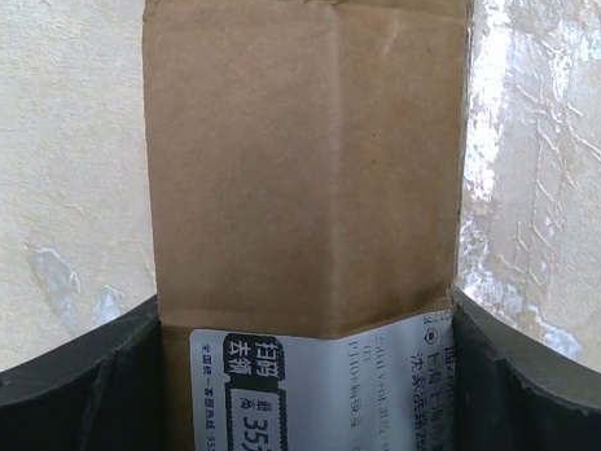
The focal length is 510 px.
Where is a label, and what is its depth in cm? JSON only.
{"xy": [311, 424], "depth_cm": 9.4}
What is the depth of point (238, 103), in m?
0.094
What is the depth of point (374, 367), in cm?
9.8
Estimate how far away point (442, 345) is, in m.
0.109
